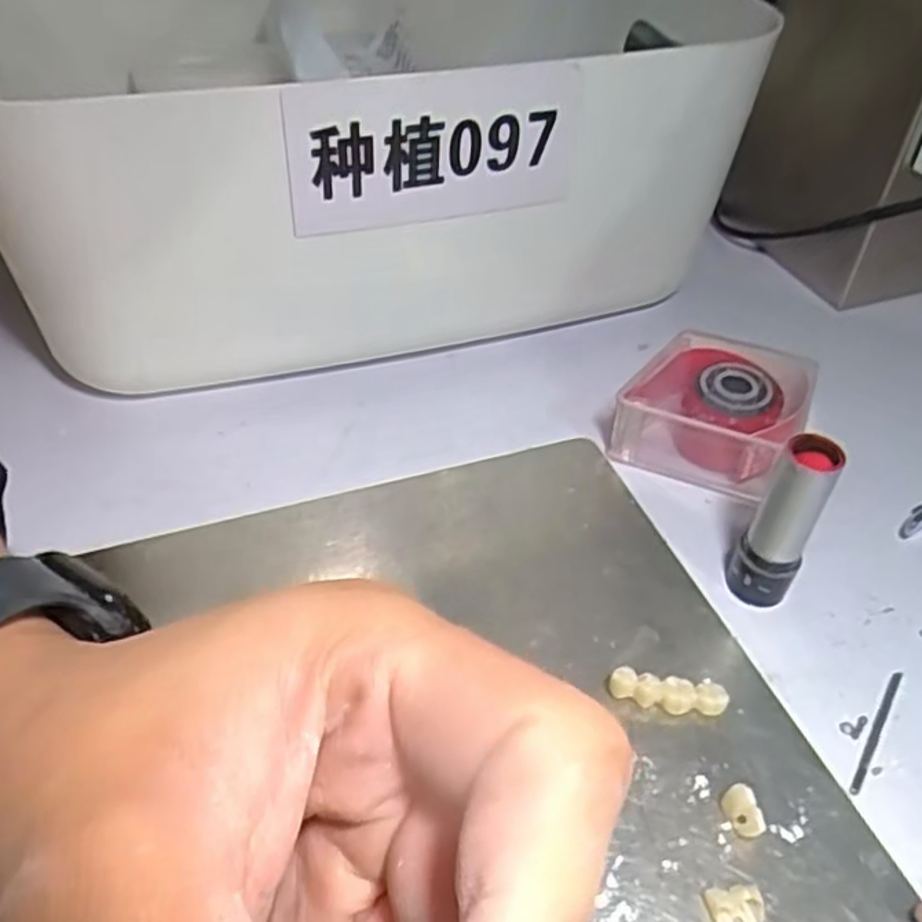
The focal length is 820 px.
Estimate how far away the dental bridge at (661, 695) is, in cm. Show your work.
Opposite edges: (607, 684), (729, 703)
Real size: about 3.5 cm
Apparent size = sqrt((729 - 607)^2 + (703 - 684)^2) = 123 px
Depth = focal length * real size / apparent size = 820 * 3.5 / 123 = 23.3 cm
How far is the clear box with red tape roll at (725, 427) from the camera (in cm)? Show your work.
Opposite edges: (627, 382), (799, 434)
Real size: about 6.7 cm
Apparent size = sqrt((799 - 627)^2 + (434 - 382)^2) = 180 px
Depth = focal length * real size / apparent size = 820 * 6.7 / 180 = 30.5 cm
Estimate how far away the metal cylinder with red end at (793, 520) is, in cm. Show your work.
Opposite edges: (829, 438), (742, 602)
Real size: about 5.5 cm
Apparent size = sqrt((829 - 742)^2 + (602 - 438)^2) = 186 px
Depth = focal length * real size / apparent size = 820 * 5.5 / 186 = 24.2 cm
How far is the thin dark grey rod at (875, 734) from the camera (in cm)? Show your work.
Opposite edges: (897, 672), (852, 796)
Real size: about 3.7 cm
Apparent size = sqrt((897 - 852)^2 + (796 - 672)^2) = 132 px
Depth = focal length * real size / apparent size = 820 * 3.7 / 132 = 23.0 cm
